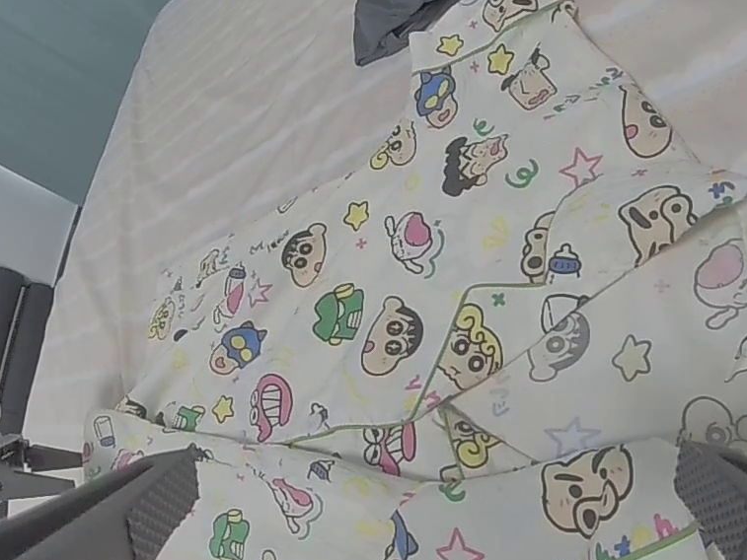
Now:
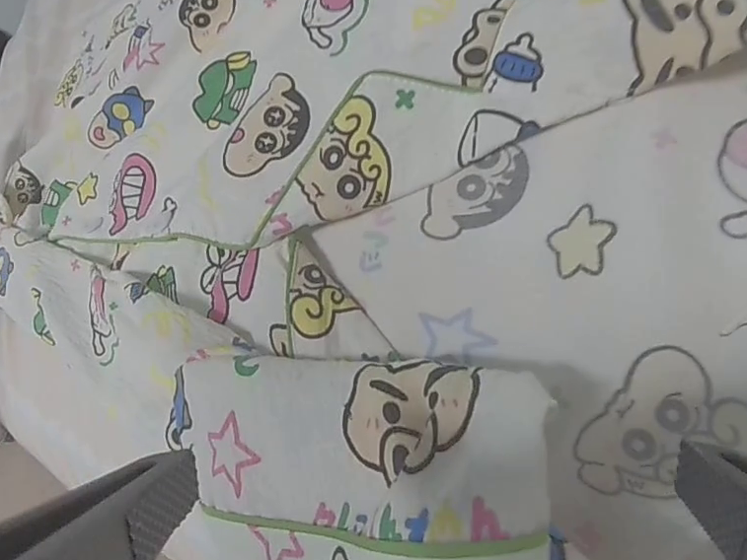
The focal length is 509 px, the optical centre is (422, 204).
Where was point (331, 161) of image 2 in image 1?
[460, 349]
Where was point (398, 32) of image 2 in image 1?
[473, 254]
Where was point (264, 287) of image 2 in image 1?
[427, 445]
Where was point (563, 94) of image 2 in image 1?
[597, 275]
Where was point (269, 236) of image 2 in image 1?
[423, 409]
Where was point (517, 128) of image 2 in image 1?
[575, 302]
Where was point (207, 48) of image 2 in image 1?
[311, 284]
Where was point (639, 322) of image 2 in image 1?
[679, 391]
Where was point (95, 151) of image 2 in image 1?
[219, 377]
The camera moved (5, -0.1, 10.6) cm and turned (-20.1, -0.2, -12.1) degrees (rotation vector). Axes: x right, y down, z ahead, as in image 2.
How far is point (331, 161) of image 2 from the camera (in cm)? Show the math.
Same point in image 1: (460, 349)
Lens distortion: small
Without the rotation = (460, 349) rotated by (20.1, 0.2, 12.1) degrees = (449, 173)
Disparity in x = 449 - 331 = 118 px
Pixels from centre = 449 - 422 = 27 px
Depth = (focal length * move right - pixels from centre * move ahead) / disparity = (509 * 5 - 27 * 10.6) / 118 = (2545 - 286.2) / 118 = 2258.8 / 118 = 19.1 cm
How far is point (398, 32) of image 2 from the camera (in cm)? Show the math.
Same point in image 1: (473, 254)
Lens distortion: small
Without the rotation = (473, 254) rotated by (20.1, 0.2, 12.1) degrees = (483, 84)
Disparity in x = 483 - 398 = 85 px
Pixels from centre = 483 - 422 = 61 px
Depth = (focal length * move right - pixels from centre * move ahead) / disparity = (509 * 5 - 61 * 10.6) / 85 = (2545 - 646.6) / 85 = 1898.4 / 85 = 22.3 cm
